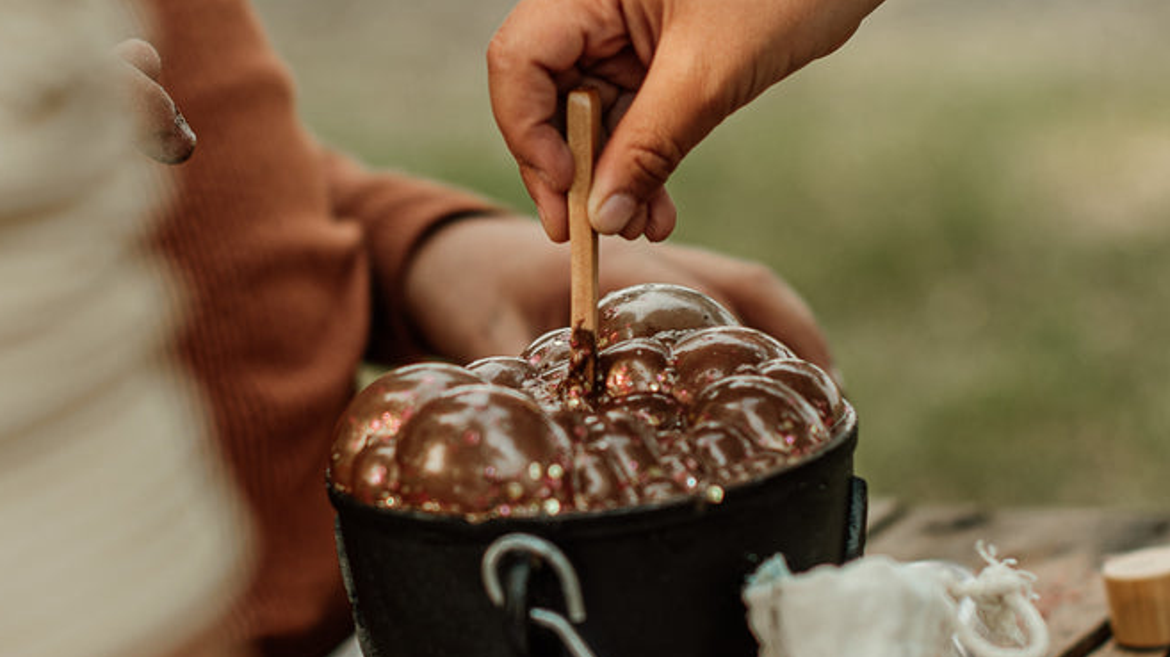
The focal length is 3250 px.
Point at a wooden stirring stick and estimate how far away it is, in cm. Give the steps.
Position in the image: (581, 246)
Endpoints: (581, 86), (585, 403)
Apparent size = sqrt((585 - 581)^2 + (403 - 86)^2) = 317 px
Actual size ≈ 7.9 cm
Depth = focal length * actual size / apparent size = 3250 * 7.9 / 317 = 81.0 cm
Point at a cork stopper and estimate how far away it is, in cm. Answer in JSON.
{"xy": [1156, 595], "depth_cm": 91.6}
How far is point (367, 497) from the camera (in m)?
0.756
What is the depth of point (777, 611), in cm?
72.9
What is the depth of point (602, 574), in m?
0.735
